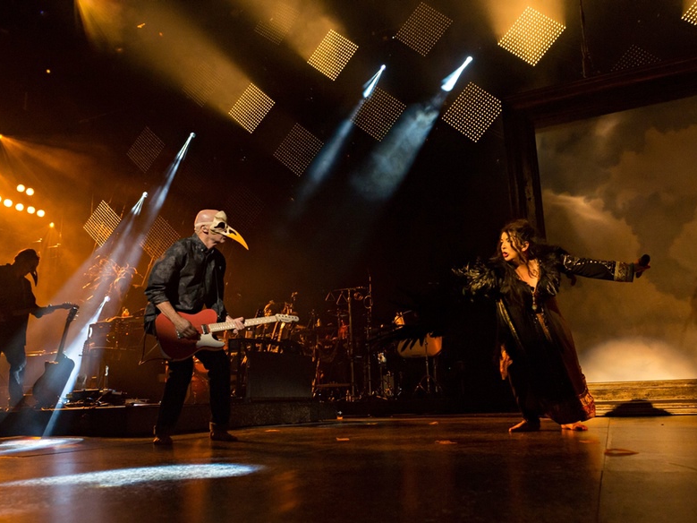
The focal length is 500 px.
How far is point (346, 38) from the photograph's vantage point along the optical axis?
8.48m

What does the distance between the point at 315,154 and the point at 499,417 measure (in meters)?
6.51

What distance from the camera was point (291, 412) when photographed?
5.95 m

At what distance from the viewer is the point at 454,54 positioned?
7886 mm

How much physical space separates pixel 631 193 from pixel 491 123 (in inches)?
124

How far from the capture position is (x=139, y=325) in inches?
346

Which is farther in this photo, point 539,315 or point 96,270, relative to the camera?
point 96,270

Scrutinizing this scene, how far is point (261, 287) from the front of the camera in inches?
452

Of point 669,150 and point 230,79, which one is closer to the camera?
point 669,150

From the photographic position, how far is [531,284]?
368cm

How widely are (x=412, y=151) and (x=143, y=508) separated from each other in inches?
327

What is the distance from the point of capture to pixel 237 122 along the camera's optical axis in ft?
33.2

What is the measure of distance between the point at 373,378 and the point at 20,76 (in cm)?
879

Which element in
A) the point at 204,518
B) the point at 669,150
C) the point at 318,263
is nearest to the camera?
the point at 204,518

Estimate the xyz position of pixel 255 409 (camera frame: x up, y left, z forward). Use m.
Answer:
(-1.60, 1.01, 5.39)

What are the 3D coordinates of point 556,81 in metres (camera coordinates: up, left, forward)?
(2.43, -2.81, 6.77)

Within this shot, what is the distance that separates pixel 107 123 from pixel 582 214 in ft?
31.3

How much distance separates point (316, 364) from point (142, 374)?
11.7 feet

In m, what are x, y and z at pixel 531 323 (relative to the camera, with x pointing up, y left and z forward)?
(-0.45, -1.32, 3.61)

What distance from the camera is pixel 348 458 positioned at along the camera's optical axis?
2.25 m

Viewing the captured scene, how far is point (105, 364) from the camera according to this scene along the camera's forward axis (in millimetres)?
8421

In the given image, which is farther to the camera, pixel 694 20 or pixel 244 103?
pixel 244 103

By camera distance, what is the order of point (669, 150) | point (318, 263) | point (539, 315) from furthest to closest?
1. point (318, 263)
2. point (669, 150)
3. point (539, 315)
